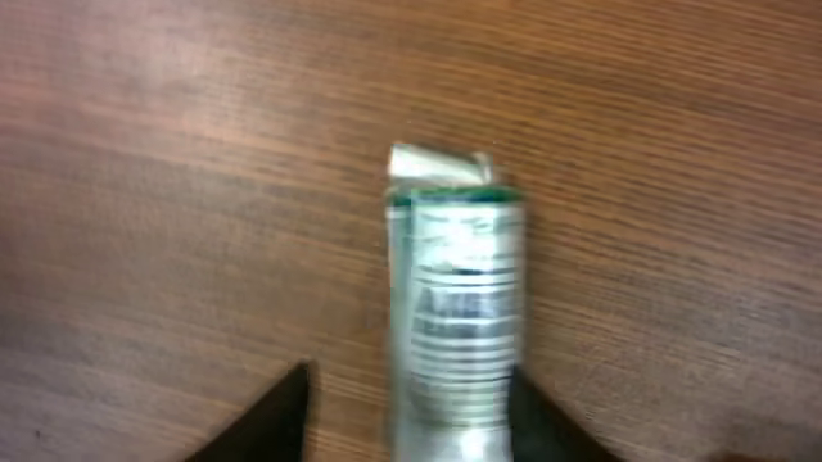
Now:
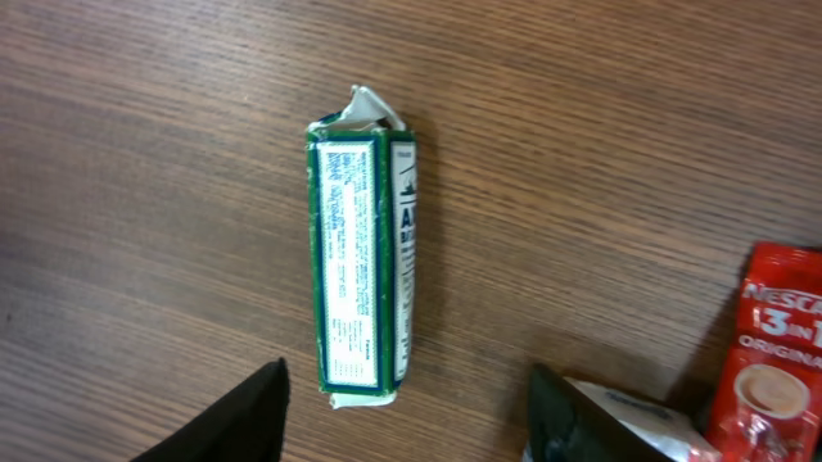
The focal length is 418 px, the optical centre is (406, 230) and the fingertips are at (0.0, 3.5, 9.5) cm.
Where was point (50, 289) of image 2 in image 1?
[99, 393]
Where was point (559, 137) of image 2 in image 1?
[754, 188]
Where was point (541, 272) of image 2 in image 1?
[736, 345]
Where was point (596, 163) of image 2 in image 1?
[800, 216]
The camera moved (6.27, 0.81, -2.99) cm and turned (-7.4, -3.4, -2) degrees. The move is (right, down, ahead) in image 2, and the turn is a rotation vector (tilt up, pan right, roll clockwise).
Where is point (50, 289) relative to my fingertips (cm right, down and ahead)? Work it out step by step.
Same point in image 1: (99, 393)
Lens distortion: small
With the camera's turn undone = (99, 393) rotated by (7.4, 3.4, 2) degrees = (142, 319)
Disparity in x = 142 − 50 = 92 px
Pixels from centre = 142 − 406 = -264 px
Depth = (focal length × move right − pixels from centre × move ahead) ÷ disparity = (418 × 6.27 − (-264) × (-2.99)) ÷ 92 = (2620.86 − 789.36) ÷ 92 = 1831.5 ÷ 92 = 19.9 cm
Right of the camera ≈ -17.2 cm
Down from the camera ≈ 2.9 cm
Offset = (right, down, depth) − fingertips = (-17.2, 2.9, 19.9) − (0.0, 3.5, 9.5) = (-17.2, -0.6, 10.4) cm
Between the fingers? no
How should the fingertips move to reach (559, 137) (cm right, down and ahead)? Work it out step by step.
Same point in image 1: (754, 188)
Lens distortion: small
With the camera's turn undone = (754, 188) rotated by (7.4, 3.4, 2) degrees = (808, 142)
Disparity in x = 808 − 559 = 249 px
Pixels from centre = 808 − 406 = 402 px
Depth = (focal length × move right − pixels from centre × move ahead) ÷ disparity = (418 × 6.27 − 402 × (-2.99)) ÷ 249 = (2620.86 − (-1201.98)) ÷ 249 = 3822.84 ÷ 249 = 15.4 cm
Right of the camera = (x − centre x) × depth ÷ focal length = (559 − 406) × 15.4 ÷ 418 = 5.6 cm
Down from the camera = (y − centre y) × depth ÷ focal length = (137 − 230) × 15.4 ÷ 418 = -3.4 cm
Offset = (right, down, depth) − fingertips = (5.6, -3.4, 15.4) − (0.0, 3.5, 9.5) = (5.6, -6.9, 5.9) cm
Between the fingers? no
